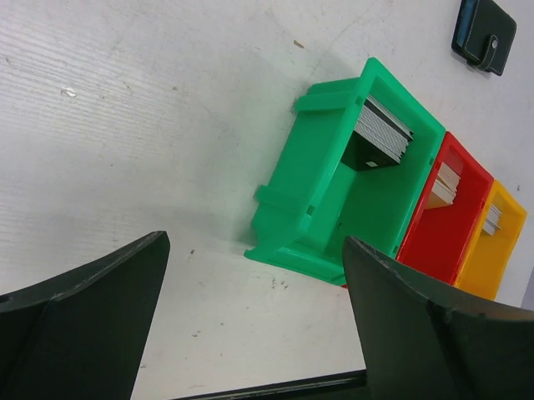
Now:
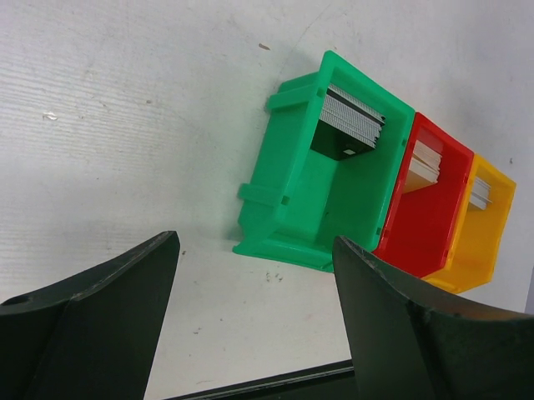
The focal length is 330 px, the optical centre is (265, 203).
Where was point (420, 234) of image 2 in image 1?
[429, 254]
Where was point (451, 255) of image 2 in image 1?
[459, 279]
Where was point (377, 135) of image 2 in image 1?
[403, 150]
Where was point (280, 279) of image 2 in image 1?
[285, 287]
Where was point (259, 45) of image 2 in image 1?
[294, 42]
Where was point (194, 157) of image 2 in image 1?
[215, 153]
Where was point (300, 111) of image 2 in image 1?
[333, 117]
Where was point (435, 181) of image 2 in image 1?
[450, 202]
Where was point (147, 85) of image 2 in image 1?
[175, 70]
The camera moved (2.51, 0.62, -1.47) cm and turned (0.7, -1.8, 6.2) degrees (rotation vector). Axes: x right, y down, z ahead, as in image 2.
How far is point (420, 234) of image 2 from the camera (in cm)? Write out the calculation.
Same point in image 1: (429, 254)
Lens distortion: small
Without the rotation = (429, 254) rotated by (-0.7, 1.8, -6.2) degrees = (447, 240)
Shift in x = 447 − 420 = 27 px
Pixels from centre = 447 − 265 = 182 px
Depth = (focal length × move right − pixels from centre × move ahead) ÷ shift = (330 × 2.51 − 182 × (-1.47)) ÷ 27 = (828.3 − (-267.54)) ÷ 27 = 1095.84 ÷ 27 = 40.6 cm
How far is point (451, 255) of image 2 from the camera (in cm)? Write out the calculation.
Same point in image 1: (459, 279)
Lens distortion: small
Without the rotation = (459, 279) rotated by (-0.7, 1.8, -6.2) degrees = (481, 262)
Shift in x = 481 − 451 = 30 px
Pixels from centre = 481 − 265 = 216 px
Depth = (focal length × move right − pixels from centre × move ahead) ÷ shift = (330 × 2.51 − 216 × (-1.47)) ÷ 30 = (828.3 − (-317.52)) ÷ 30 = 1145.82 ÷ 30 = 38.2 cm
